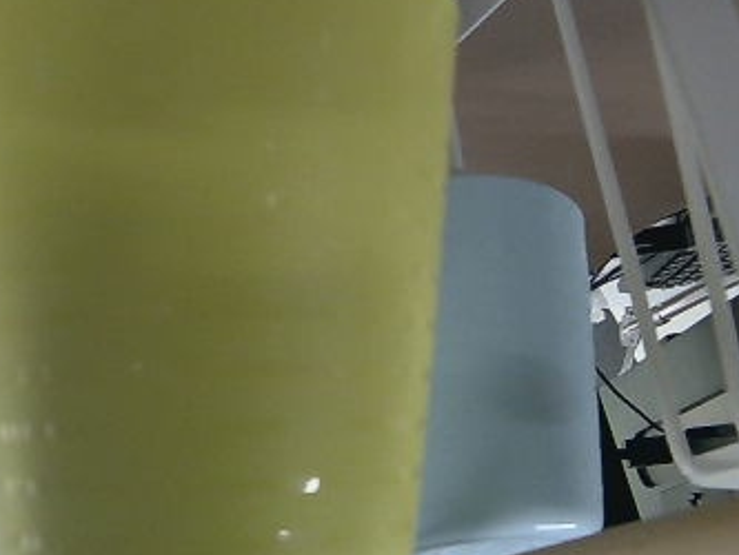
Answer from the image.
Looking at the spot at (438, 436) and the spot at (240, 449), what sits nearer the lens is the spot at (240, 449).
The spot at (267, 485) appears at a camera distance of 5 inches.
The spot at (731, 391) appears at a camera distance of 7 inches.
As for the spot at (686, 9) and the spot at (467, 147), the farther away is the spot at (467, 147).
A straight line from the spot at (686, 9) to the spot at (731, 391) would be 3 inches long.
